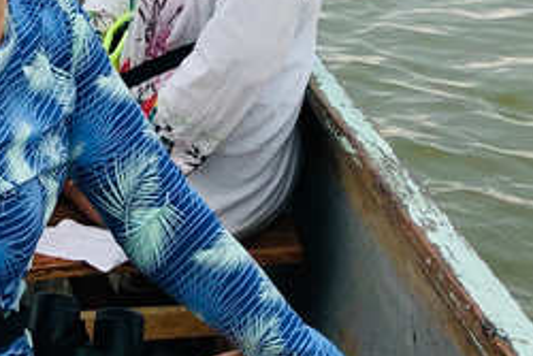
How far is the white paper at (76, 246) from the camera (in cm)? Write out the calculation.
Edge pixels: (41, 236), (127, 259)
Physical size ≈ 20.5 cm
Size in pixels = √((127 − 41)² + (259 − 236)²) = 89 px
Focal length ≈ 1110 px
Distance = focal length × physical size ÷ size in pixels = 1110 × 20.5 ÷ 89 = 255.7 cm
